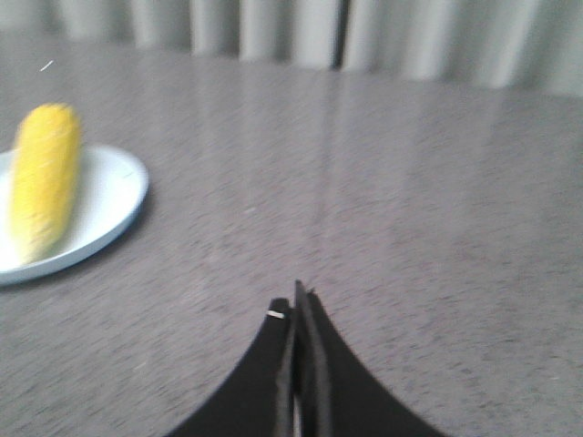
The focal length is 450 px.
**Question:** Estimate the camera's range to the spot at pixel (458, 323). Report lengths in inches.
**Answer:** 12.4 in

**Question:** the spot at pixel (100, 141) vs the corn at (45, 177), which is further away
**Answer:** the spot at pixel (100, 141)

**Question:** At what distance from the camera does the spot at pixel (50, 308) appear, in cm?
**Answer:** 31.4 cm

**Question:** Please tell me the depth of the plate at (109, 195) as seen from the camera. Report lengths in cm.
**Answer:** 42.5 cm

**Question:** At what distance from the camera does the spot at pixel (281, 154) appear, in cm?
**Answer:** 50.9 cm

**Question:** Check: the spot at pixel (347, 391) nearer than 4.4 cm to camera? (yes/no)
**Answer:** no

